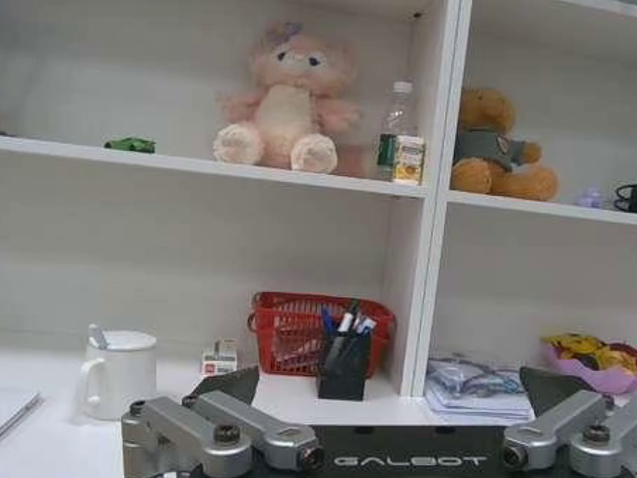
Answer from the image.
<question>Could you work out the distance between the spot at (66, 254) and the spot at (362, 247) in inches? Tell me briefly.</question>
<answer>About 22.0 in apart.</answer>
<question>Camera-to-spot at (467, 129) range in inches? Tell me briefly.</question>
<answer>Roughly 40.6 in from the viewpoint.</answer>
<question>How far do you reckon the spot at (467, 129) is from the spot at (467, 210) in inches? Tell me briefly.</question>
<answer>Around 6.9 in, point to point.</answer>
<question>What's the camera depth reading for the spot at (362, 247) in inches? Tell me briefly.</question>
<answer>About 43.9 in from the camera.</answer>
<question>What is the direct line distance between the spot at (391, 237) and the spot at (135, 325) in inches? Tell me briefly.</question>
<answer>It comes to 20.5 in.</answer>
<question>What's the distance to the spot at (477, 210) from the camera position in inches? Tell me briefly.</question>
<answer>Roughly 44.2 in from the viewpoint.</answer>
